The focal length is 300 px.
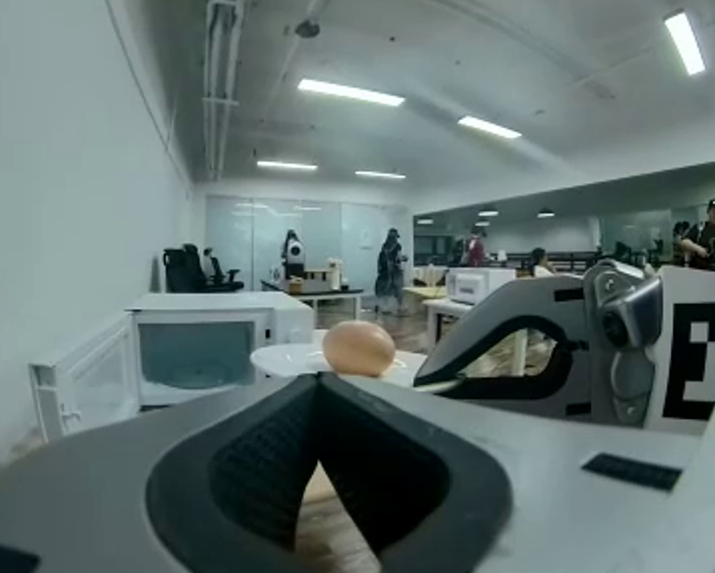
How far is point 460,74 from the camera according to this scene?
3455mm

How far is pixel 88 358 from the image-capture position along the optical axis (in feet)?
1.127

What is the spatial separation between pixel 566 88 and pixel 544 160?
195.5 centimetres

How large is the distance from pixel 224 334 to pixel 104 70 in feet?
3.956

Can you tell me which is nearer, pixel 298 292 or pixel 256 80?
pixel 298 292

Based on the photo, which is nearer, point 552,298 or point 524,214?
point 552,298

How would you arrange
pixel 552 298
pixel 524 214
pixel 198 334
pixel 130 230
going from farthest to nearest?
pixel 524 214 → pixel 130 230 → pixel 198 334 → pixel 552 298

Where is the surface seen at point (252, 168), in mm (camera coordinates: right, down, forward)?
(-2025, -2284, 5304)

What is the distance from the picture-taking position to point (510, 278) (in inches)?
77.45

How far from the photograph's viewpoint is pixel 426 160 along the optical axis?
19.741ft

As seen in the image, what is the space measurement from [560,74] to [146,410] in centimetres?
519.0

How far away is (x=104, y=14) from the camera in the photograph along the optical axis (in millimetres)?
599

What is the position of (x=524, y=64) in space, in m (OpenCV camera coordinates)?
(2.284, -2.725, 3.068)

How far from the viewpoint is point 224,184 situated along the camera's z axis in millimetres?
5198

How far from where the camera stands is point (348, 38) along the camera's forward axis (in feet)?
8.914

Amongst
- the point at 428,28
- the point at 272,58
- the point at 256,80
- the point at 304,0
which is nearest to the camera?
the point at 304,0

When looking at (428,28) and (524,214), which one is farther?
(524,214)

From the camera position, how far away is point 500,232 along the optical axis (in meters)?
5.853

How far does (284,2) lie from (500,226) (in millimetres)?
5427

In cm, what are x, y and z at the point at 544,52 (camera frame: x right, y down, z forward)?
(220.9, -245.9, 253.0)

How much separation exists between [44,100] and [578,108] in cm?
624.0

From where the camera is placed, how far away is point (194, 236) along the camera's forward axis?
510.9 cm

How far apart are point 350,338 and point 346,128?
5.945m
